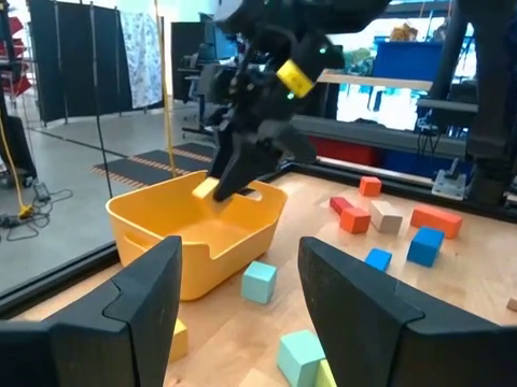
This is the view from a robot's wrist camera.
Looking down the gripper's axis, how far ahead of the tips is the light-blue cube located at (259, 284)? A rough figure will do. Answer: approx. 21 cm
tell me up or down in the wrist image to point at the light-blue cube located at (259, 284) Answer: down
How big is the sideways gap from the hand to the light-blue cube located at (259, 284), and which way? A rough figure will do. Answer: 4 cm right
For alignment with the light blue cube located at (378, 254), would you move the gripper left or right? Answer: right
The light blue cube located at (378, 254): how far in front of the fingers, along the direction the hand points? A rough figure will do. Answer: approx. 30 cm
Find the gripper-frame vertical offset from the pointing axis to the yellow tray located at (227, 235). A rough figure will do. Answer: 17 cm down
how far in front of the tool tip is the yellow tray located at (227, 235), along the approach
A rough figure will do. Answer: approx. 35 cm
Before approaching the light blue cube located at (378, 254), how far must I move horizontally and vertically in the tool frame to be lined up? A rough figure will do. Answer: 21 cm right; 16 cm down
